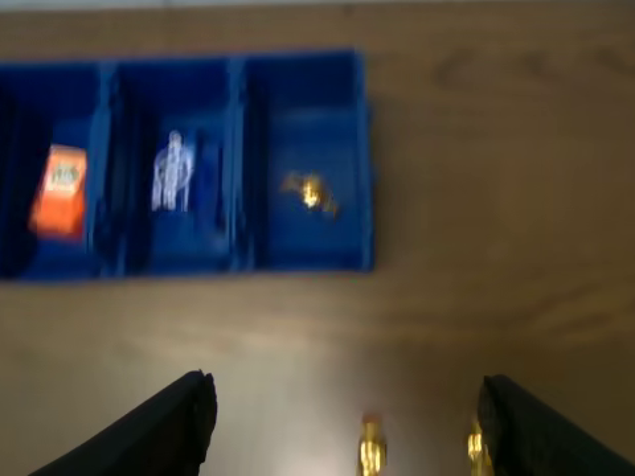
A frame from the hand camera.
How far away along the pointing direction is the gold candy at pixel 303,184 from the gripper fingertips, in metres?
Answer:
about 0.29 metres
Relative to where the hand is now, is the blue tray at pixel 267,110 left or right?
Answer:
left
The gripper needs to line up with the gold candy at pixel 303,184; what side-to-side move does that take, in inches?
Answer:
2 inches left
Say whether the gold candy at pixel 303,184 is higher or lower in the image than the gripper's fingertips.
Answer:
higher
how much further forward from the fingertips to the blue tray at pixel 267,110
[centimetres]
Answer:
about 32 centimetres
